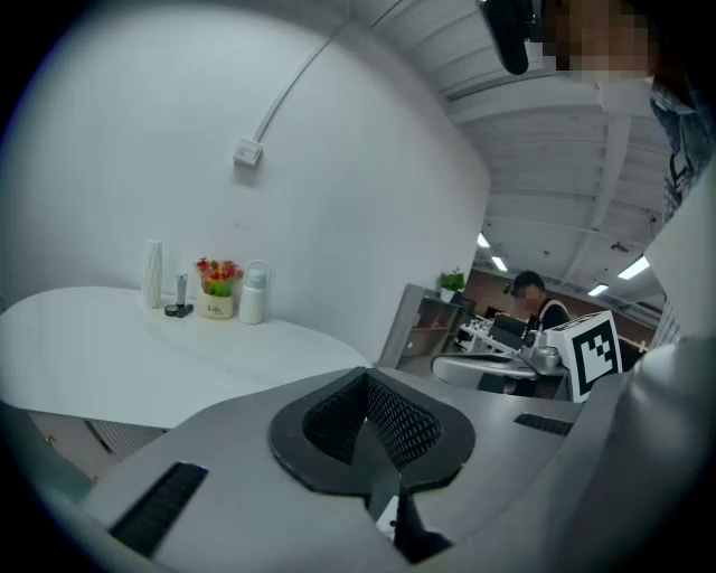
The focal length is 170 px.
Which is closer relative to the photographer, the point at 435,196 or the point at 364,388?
the point at 364,388

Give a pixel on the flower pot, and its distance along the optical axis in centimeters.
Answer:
(216, 304), 44.5 centimeters

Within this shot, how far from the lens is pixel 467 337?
320.1 cm

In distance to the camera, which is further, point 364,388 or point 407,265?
point 407,265

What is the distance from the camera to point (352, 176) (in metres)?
0.711

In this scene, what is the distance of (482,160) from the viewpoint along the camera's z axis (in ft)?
4.265

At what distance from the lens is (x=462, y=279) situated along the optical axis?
121.8cm

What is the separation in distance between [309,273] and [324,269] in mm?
76

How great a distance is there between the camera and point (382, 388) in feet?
0.293

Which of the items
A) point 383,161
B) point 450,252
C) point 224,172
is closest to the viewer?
point 224,172

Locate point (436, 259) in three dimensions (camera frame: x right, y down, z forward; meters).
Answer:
(0.563, -0.193, 1.215)

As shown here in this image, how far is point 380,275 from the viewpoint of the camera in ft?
3.151

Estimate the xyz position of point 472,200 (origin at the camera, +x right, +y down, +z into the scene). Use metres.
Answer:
(1.032, -0.787, 1.330)

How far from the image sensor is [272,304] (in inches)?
26.62

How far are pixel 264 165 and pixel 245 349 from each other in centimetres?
64.5

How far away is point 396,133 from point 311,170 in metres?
0.566

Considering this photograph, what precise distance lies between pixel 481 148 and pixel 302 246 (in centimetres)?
194.6

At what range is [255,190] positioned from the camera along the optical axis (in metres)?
0.524
